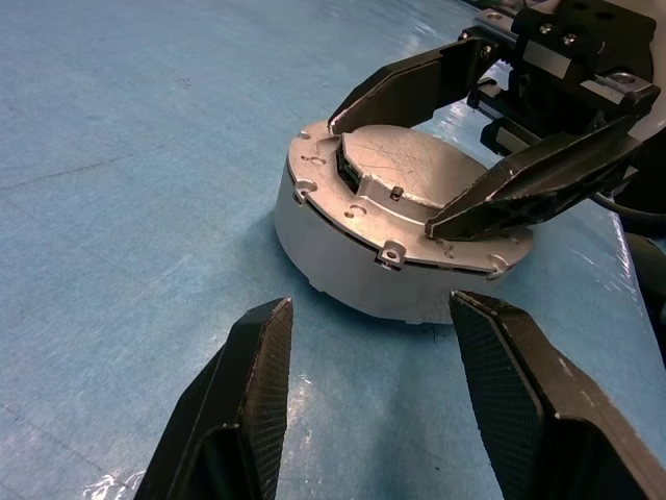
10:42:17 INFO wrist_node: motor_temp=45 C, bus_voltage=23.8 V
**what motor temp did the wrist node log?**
45 C

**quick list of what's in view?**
A round metal part, a second gripper holding it, the near gripper's two fingers and a tabletop.

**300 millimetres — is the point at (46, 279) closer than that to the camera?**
yes

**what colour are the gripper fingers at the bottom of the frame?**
They're black.

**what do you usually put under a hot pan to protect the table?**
A trivet

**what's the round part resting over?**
A scuffed blue work surface

